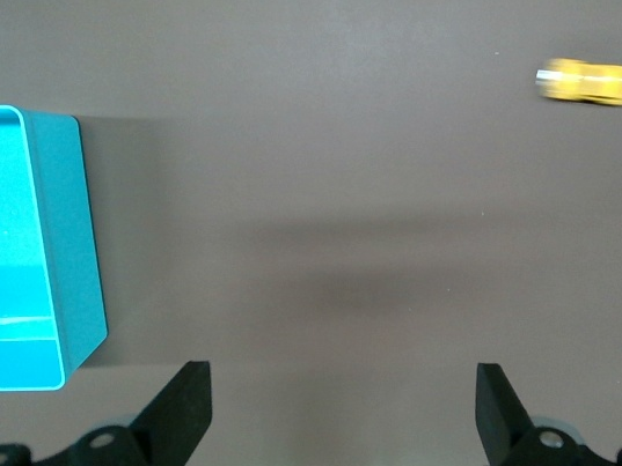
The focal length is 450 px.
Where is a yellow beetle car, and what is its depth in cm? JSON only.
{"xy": [564, 80], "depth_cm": 53.7}
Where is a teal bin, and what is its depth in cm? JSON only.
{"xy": [58, 274], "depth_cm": 50.6}
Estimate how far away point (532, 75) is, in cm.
53.9
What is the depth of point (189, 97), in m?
0.547
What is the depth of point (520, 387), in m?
0.626
